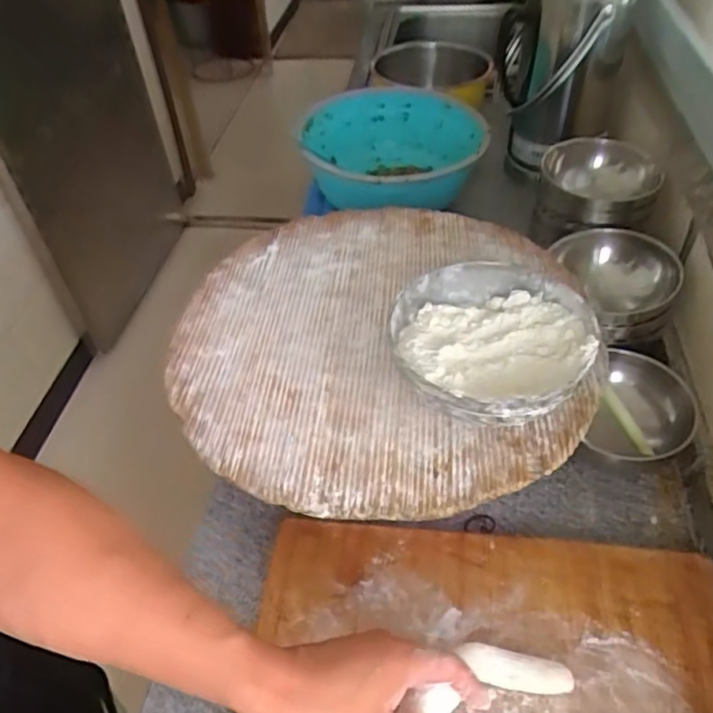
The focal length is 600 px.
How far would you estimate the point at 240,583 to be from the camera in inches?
22.67

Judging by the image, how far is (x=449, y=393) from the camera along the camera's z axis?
0.456 m

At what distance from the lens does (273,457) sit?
51.8 centimetres

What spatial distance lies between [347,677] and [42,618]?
0.621 feet

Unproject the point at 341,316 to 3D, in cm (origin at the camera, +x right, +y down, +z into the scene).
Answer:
(-1.6, -4.2, 64.2)

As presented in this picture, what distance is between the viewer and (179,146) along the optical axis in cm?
249.0

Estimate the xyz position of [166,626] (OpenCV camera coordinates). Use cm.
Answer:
(-11.7, 16.6, 37.1)

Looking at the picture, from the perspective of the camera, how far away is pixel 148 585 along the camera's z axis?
0.375 metres

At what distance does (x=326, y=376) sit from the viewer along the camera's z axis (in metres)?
0.581

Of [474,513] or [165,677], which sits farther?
[474,513]

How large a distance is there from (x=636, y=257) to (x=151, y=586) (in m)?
0.597

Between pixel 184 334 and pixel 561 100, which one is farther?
pixel 561 100

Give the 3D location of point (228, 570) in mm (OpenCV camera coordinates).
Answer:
(-124, 207, 583)

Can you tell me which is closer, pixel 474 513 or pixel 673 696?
pixel 673 696

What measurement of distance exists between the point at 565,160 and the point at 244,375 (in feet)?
1.593

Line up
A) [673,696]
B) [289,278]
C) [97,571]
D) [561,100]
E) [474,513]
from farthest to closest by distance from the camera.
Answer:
[561,100]
[289,278]
[474,513]
[673,696]
[97,571]

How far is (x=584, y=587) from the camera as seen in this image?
52.6cm

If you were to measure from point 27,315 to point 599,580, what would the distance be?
1475 millimetres

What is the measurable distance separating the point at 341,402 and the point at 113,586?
25.2 centimetres

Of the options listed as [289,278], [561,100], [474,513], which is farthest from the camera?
[561,100]

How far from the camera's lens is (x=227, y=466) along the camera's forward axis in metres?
0.510

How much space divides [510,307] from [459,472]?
156 millimetres

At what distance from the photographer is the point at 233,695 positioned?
37.0 cm
